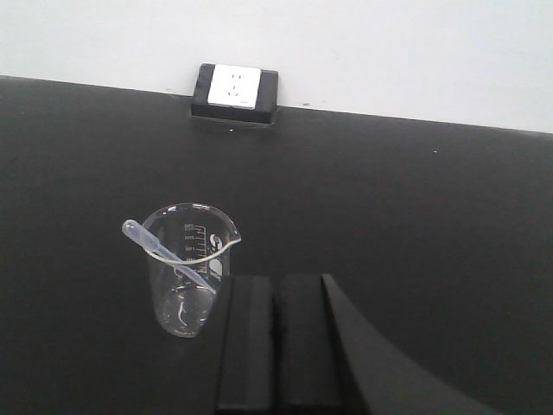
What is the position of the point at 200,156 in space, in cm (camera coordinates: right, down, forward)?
(-11.2, -5.5, 63.1)

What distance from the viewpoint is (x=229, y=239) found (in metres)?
0.345

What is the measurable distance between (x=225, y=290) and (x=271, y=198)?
444mm

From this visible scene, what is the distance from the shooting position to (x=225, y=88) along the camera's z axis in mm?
741

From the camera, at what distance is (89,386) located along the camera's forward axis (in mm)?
325

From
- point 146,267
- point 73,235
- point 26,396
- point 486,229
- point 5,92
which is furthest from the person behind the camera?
point 5,92

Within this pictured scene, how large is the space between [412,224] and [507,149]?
30.7 centimetres

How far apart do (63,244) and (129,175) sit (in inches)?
5.90

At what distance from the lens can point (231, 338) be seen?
8.8cm

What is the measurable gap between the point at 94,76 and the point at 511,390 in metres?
0.808

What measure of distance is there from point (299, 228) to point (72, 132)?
41.0 centimetres

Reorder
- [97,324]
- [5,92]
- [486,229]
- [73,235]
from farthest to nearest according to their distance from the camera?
1. [5,92]
2. [486,229]
3. [73,235]
4. [97,324]

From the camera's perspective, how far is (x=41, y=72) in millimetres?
823

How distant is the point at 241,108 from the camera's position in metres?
0.728

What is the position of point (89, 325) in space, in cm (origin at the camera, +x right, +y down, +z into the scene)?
(-16.0, 11.3, 36.9)

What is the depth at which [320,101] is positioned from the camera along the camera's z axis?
0.790 metres

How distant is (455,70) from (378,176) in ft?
0.897

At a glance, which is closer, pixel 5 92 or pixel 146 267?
pixel 146 267

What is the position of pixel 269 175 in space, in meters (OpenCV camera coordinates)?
(-0.009, -0.027, 0.598)

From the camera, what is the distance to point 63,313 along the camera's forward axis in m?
0.379

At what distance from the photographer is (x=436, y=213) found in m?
0.542

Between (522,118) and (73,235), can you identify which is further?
(522,118)

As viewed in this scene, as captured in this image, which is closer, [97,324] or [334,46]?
[97,324]
